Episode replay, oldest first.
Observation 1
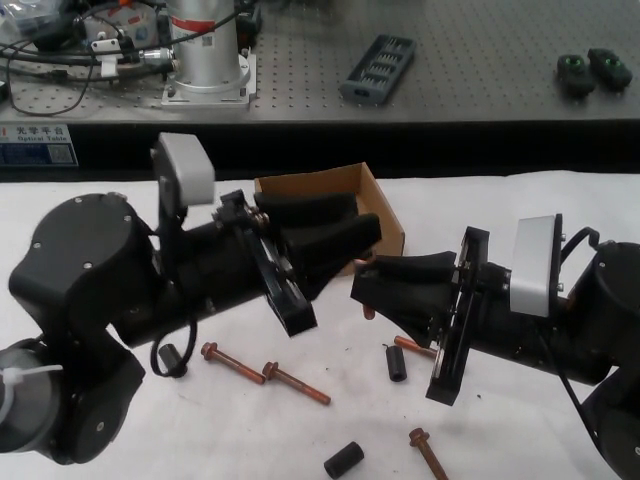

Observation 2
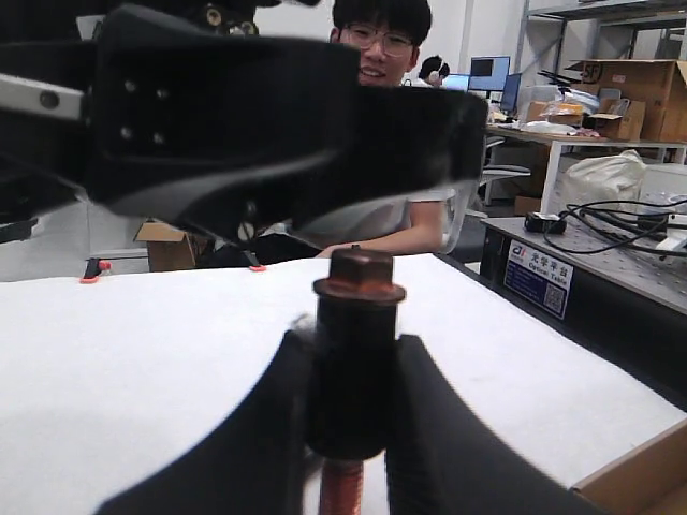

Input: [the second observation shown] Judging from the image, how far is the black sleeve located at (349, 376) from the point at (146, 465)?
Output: 284 millimetres.
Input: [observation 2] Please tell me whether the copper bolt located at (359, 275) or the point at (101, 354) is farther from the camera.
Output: The point at (101, 354).
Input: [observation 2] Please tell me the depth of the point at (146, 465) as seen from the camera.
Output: 332 millimetres.
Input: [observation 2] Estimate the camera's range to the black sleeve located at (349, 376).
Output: 108 millimetres.
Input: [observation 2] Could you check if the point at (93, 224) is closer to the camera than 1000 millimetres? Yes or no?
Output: No.
